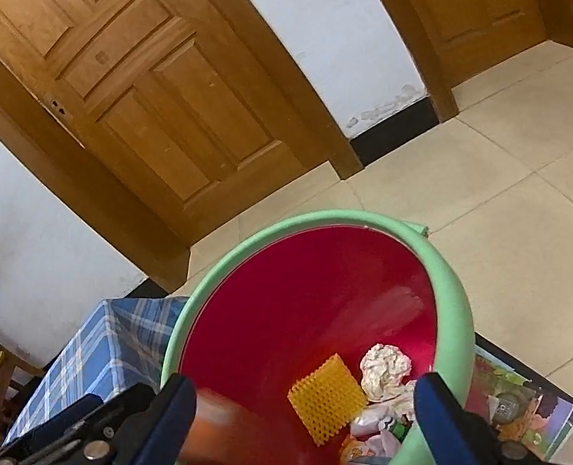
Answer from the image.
Query: What's the front-to-back distance from the spot at pixel 268,83 to the spot at pixel 49,353, relative to the camera in meters? Leave out the unit.
Result: 0.34
Query: Work out how far the spot at pixel 166,98 is from the spot at pixel 268,83. In meters, please. Leave out the unit.
Result: 0.40
Query: Distance, the spot at pixel 177,64 to the spot at pixel 395,192 in meters? Leave out the unit.
Result: 0.93
Query: What distance separates the spot at pixel 395,192 from the camera in meters? Leave out the unit.
Result: 1.13
Query: Could you work out the distance between the spot at pixel 49,353 and the spot at pixel 155,156 in meters? Leave out the unit.
Result: 1.28
Query: Tell me the distance from the viewpoint to the spot at pixel 124,132. In meters, please. Leave out the unit.
Result: 1.36
Query: What's the camera's distance to the spot at pixel 155,156 in meters? Leave out the unit.
Result: 1.44
Query: How far back from the lens is the spot at pixel 177,64 in meters? Leave out the unit.
Result: 1.23
